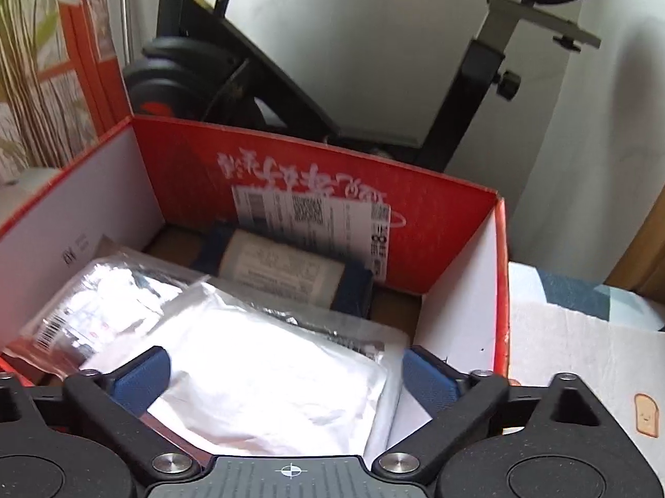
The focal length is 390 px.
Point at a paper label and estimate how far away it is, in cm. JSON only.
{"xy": [280, 269], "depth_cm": 28.8}
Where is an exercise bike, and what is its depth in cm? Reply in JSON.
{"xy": [199, 69], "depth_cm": 69.5}
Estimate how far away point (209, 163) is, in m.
0.302
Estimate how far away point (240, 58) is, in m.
0.670
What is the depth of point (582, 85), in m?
0.559
